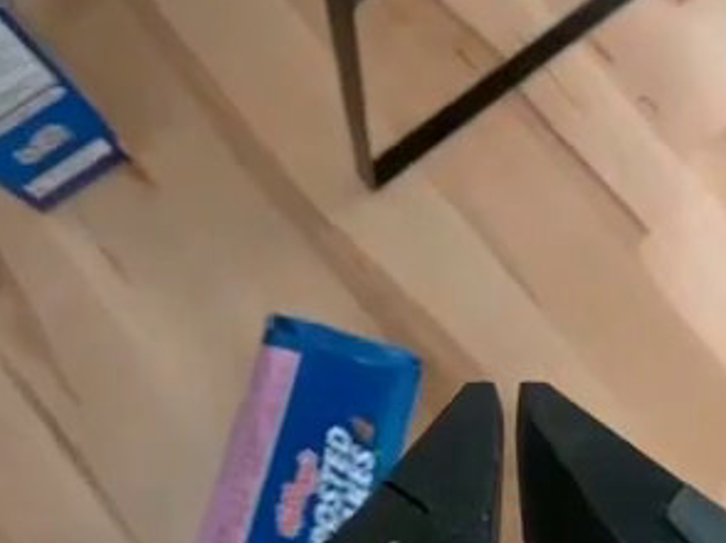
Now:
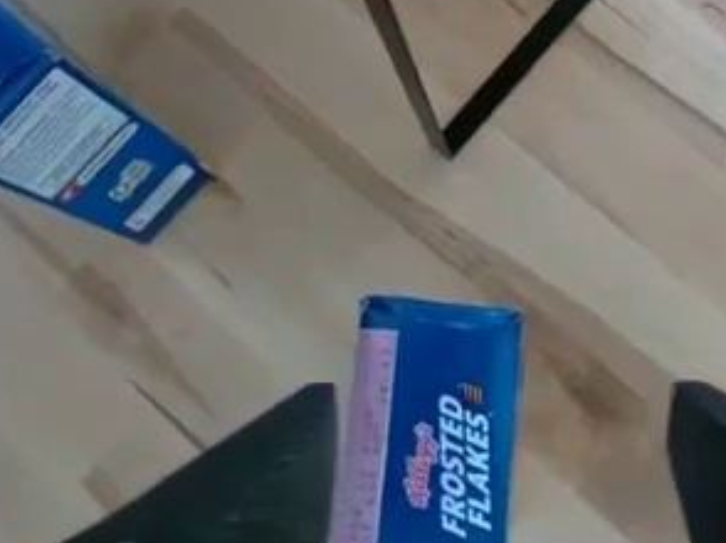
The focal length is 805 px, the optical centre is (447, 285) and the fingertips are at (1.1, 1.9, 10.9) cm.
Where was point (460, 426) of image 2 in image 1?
[345, 459]
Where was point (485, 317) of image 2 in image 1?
[388, 356]
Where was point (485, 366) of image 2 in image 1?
[380, 405]
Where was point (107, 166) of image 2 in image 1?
[21, 125]
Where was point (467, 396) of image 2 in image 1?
[358, 431]
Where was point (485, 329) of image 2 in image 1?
[386, 368]
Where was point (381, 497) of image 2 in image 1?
[251, 520]
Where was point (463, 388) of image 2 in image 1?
[354, 423]
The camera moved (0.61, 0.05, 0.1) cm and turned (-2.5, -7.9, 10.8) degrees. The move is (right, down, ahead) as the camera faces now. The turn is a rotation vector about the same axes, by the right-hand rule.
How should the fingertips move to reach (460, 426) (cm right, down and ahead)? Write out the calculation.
Match in image 1: (345, 459)
Lens distortion: small
Corrected for the turn = (345, 459) rotated by (2.5, 7.9, -10.8) degrees = (487, 427)
Shift in x = 487 - 460 = 27 px
Pixels from centre = 487 - 447 = 40 px
Depth = (focal length * move right - pixels from centre * move ahead) / shift = (805 * 0.61 - 40 * 0.1) / 27 = (491.05 - 4) / 27 = 487.05 / 27 = 18.0 cm
Right of the camera = (x - centre x) * depth / focal length = (460 - 447) * 18.0 / 805 = 0.3 cm
Down from the camera = (y - centre y) * depth / focal length = (426 - 285) * 18.0 / 805 = 3.2 cm
From the fingertips = (right, down, depth) - fingertips = (0.3, 3.2, 18.0) - (1.1, 1.9, 10.9) = (-0.8, 1.3, 7.1) cm
Between the fingers? no
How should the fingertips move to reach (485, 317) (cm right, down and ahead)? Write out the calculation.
Match in image 1: (388, 356)
Lens distortion: small
Corrected for the turn = (388, 356) rotated by (2.5, 7.9, -10.8) degrees = (510, 320)
Shift in x = 510 - 485 = 25 px
Pixels from centre = 510 - 447 = 63 px
Depth = (focal length * move right - pixels from centre * move ahead) / shift = (805 * 0.61 - 63 * 0.1) / 25 = (491.05 - 6.3) / 25 = 484.75 / 25 = 19.4 cm
Right of the camera = (x - centre x) * depth / focal length = (485 - 447) * 19.4 / 805 = 0.9 cm
Down from the camera = (y - centre y) * depth / focal length = (317 - 285) * 19.4 / 805 = 0.8 cm
From the fingertips = (right, down, depth) - fingertips = (0.9, 0.8, 19.4) - (1.1, 1.9, 10.9) = (-0.2, -1.1, 8.5) cm
Between the fingers? no
